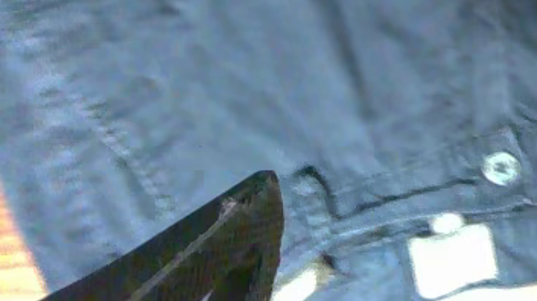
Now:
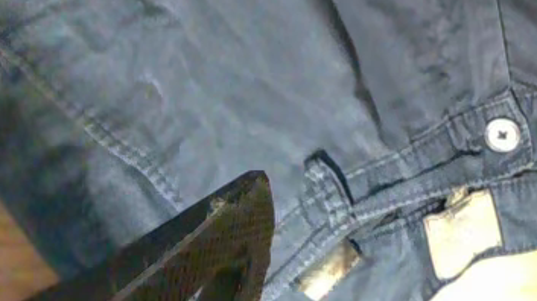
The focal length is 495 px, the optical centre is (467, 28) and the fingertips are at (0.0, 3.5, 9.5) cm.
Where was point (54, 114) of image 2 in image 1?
[56, 97]
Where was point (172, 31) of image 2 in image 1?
[184, 32]
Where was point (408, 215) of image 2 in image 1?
[394, 234]
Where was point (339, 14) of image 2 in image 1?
[351, 36]
